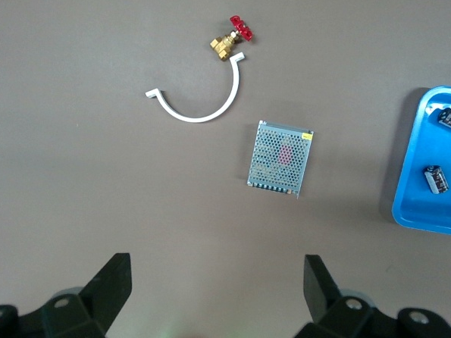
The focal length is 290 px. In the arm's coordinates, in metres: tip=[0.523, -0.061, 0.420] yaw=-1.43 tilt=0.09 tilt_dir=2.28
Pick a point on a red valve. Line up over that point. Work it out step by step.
Red valve: pixel (237, 23)
Where the gripper would land: (246, 161)
Error right in the image ≈ -0.008 m
Error up in the image ≈ 0.249 m
Image right, in the arm's axes = (cos(yaw), sin(yaw)) = (cos(-1.43), sin(-1.43)) = (0.140, -0.990)
Image up, in the arm's axes = (-sin(yaw), cos(yaw)) = (0.990, 0.140)
Move = error right · image right + error up · image up = -0.008 · (0.140, -0.990) + 0.249 · (0.990, 0.140) = (0.245, 0.043) m
Goal = tip + move = (0.523, -0.061) + (0.245, 0.043) = (0.768, -0.018) m
Distance to move = √(0.245² + 0.043²) = 0.249 m
Lined up before the move (within 0.02 m)? 0.249 ≥ 0.02, so no
